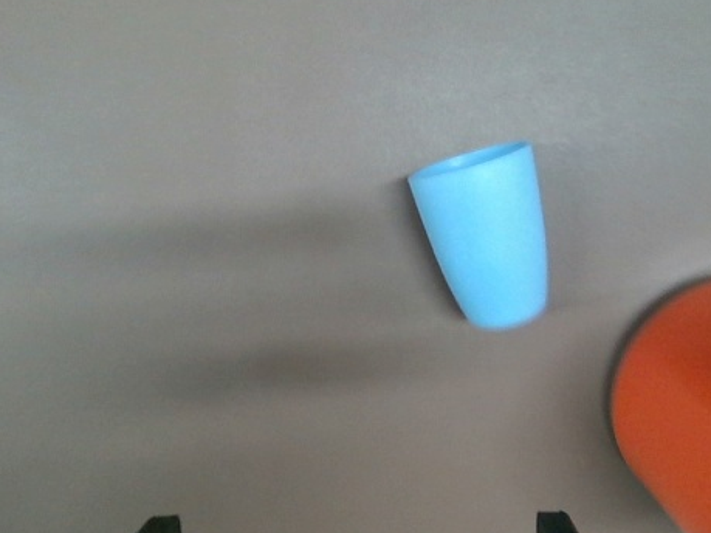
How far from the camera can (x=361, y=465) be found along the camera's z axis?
44.9cm

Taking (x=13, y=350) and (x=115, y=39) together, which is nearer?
(x=115, y=39)

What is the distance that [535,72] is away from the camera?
0.393 meters

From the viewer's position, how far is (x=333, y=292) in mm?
429

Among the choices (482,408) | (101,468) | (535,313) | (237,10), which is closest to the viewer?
(535,313)

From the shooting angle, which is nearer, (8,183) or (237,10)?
(237,10)

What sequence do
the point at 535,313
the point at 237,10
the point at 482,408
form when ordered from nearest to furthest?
the point at 535,313 < the point at 237,10 < the point at 482,408

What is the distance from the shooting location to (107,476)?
0.467 meters

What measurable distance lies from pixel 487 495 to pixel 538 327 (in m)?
0.138

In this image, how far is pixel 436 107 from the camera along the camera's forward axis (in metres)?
0.402

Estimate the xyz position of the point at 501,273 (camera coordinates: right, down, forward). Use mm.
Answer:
(89, 4, 360)

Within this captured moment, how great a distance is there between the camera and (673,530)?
438 mm

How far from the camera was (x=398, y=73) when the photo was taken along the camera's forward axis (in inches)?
15.78

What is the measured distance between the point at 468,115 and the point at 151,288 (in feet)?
0.829

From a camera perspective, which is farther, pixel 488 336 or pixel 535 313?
pixel 488 336

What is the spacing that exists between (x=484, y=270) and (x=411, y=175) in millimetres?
86

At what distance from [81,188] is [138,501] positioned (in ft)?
0.789

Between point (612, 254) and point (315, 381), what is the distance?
0.759ft

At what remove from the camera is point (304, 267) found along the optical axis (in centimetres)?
42.7

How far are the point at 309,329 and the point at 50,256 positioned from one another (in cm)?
19.0

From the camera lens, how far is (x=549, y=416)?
0.431 m

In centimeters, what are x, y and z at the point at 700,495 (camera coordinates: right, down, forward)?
(17.9, 11.8, 28.9)

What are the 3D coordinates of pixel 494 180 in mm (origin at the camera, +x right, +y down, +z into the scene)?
(80, -49, 342)
